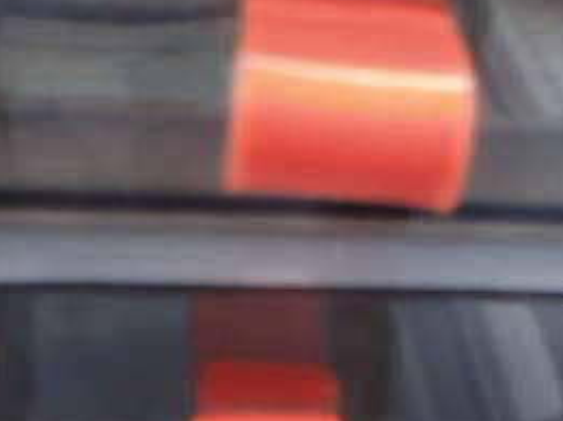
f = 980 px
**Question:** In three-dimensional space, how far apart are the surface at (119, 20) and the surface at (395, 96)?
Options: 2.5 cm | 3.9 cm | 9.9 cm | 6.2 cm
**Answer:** 2.5 cm

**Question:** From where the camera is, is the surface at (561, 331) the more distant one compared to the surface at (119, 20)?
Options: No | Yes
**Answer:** Yes

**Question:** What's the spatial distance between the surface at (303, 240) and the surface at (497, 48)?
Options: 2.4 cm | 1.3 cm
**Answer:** 2.4 cm

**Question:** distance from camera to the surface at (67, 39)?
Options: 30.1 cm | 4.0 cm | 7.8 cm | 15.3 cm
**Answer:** 7.8 cm

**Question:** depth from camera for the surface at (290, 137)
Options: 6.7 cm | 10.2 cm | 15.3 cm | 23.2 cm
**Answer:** 6.7 cm

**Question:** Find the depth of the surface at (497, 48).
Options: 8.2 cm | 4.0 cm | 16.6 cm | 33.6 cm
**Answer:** 8.2 cm

